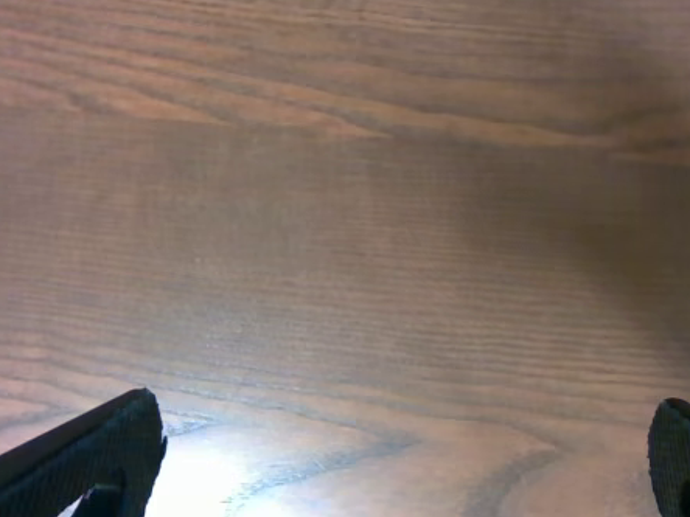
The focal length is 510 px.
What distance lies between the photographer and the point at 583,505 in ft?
0.870

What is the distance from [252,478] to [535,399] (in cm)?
16.3

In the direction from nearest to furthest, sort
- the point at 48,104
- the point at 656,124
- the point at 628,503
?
the point at 628,503, the point at 656,124, the point at 48,104

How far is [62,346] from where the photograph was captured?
0.309m

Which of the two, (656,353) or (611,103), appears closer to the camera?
(656,353)

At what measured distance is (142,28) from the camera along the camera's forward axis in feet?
1.140

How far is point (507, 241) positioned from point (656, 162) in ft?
0.367

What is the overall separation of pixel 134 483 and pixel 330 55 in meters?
0.297

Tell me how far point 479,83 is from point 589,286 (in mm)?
148

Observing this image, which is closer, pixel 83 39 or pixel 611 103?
pixel 611 103

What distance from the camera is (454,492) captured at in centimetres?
27.3

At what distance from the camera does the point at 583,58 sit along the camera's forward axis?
317 mm

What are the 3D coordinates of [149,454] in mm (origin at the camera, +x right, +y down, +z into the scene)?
(-36, 36, 98)

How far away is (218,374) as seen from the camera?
0.297 meters

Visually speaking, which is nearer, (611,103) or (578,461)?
(578,461)

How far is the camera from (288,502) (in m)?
0.280

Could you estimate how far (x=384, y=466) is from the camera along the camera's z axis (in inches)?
10.98

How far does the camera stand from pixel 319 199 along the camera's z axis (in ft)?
1.027

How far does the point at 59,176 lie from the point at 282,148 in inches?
5.42

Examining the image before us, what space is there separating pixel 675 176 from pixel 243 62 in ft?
0.944

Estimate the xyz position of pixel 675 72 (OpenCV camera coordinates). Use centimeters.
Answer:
(22.0, -12.5, 31.0)

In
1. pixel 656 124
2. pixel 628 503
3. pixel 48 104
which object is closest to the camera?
pixel 628 503

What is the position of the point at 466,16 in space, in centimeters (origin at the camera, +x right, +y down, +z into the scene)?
(8.3, -16.4, 33.0)
